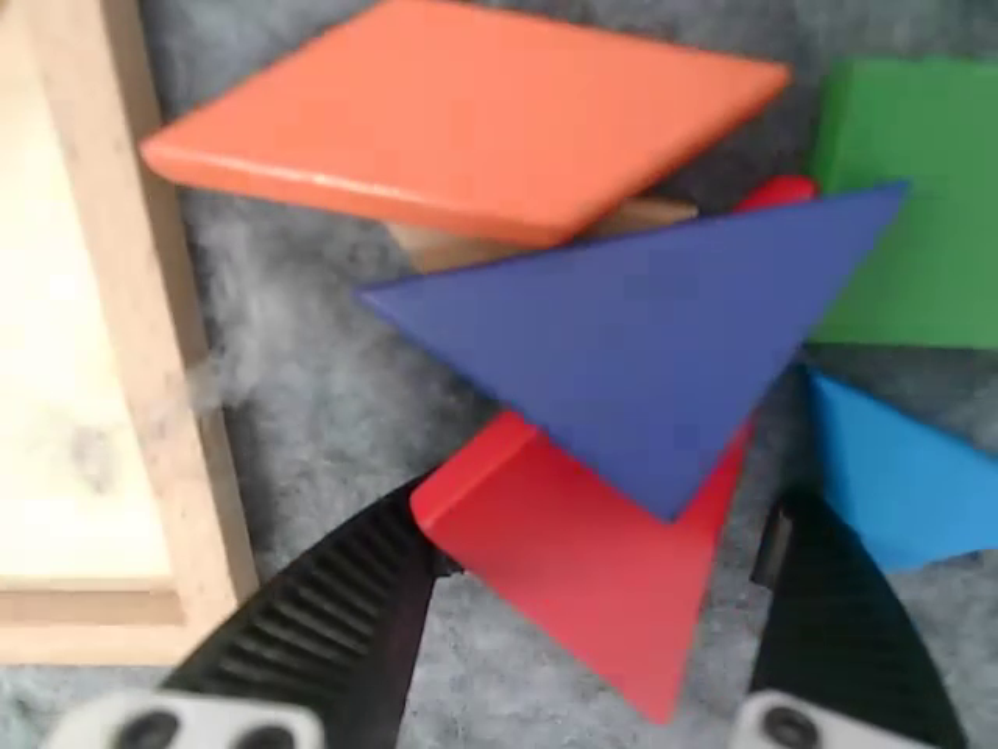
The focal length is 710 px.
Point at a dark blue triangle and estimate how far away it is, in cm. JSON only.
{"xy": [640, 344], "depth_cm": 7.9}
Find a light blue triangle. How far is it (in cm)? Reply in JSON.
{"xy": [913, 487], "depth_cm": 10.3}
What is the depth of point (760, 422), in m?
0.112
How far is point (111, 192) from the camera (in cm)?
9.1
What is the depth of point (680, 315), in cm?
7.9
